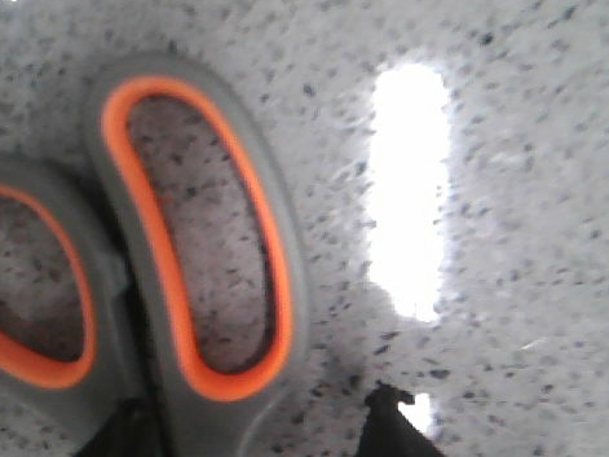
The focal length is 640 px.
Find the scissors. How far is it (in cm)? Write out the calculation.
Location: (208, 411)
Opposite edges: (46, 412), (297, 233)
Span in pixels = sqrt((297 - 46)^2 + (412 - 233)^2) = 308 px
Actual span ≈ 6.2 cm
Distance = focal length * actual span / span in pixels = 640 * 6.2 / 308 = 12.9 cm
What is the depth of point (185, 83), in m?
0.116
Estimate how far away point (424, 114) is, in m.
0.124
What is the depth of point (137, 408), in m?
0.108
